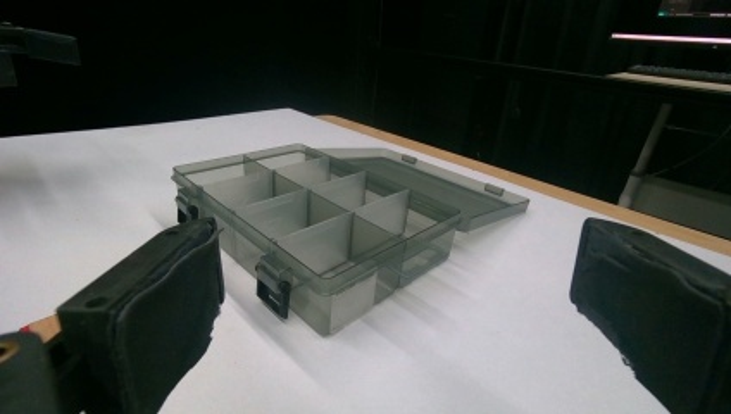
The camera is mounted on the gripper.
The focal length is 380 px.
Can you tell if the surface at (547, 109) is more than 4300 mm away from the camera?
No
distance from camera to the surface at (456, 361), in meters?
0.202 m
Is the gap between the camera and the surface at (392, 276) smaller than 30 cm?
Yes
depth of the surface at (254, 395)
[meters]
0.174 m
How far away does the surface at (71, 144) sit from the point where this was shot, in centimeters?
45.6 cm
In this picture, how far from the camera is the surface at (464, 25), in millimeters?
1468 mm
